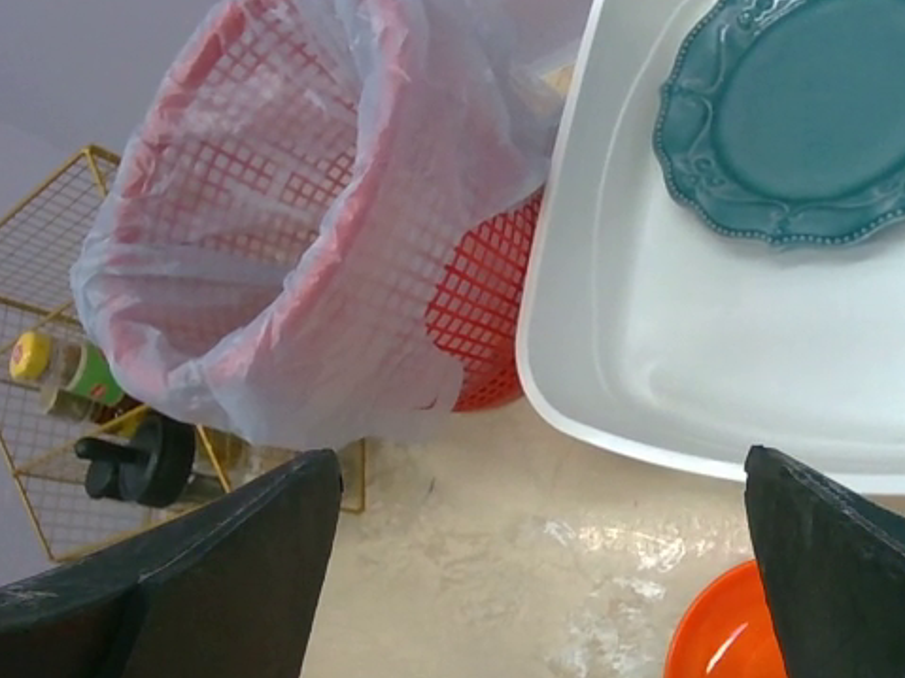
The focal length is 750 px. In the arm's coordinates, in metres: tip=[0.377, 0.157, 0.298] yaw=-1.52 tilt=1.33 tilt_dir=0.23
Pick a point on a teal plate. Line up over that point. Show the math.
Teal plate: at (851, 82)
Where the gripper would land: (885, 590)
Error right in the image ≈ 0.035 m, after correcting for the viewing angle (in raw pixels, the point is left of the landing spot)
Error up in the image ≈ 0.276 m
Image right, in the arm's axes = (cos(yaw), sin(yaw)) = (cos(-1.52), sin(-1.52)) = (0.051, -0.999)
Image up, in the arm's axes = (-sin(yaw), cos(yaw)) = (0.999, 0.051)
Move = error right * image right + error up * image up = 0.035 * (0.051, -0.999) + 0.276 * (0.999, 0.051) = (0.278, -0.021) m
New position = tip + move = (0.377, 0.157) + (0.278, -0.021) = (0.655, 0.136) m
Distance to move = sqrt(0.278^2 + (-0.021)^2) = 0.279 m
Lined up before moving (within 0.02 m)? 0.279 >= 0.02, so no
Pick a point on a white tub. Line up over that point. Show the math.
White tub: at (681, 346)
Where the gripper would land: (885, 590)
Error right in the image ≈ -0.091 m
Error up in the image ≈ 0.150 m
Image right, in the arm's axes = (cos(yaw), sin(yaw)) = (cos(-1.52), sin(-1.52)) = (0.051, -0.999)
Image up, in the arm's axes = (-sin(yaw), cos(yaw)) = (0.999, 0.051)
Move = error right * image right + error up * image up = -0.091 * (0.051, -0.999) + 0.150 * (0.999, 0.051) = (0.145, 0.099) m
New position = tip + move = (0.377, 0.157) + (0.145, 0.099) = (0.522, 0.256) m
Distance to move = sqrt(0.145^2 + 0.099^2) = 0.176 m
Lined up before moving (within 0.02 m)? 0.176 >= 0.02, so no
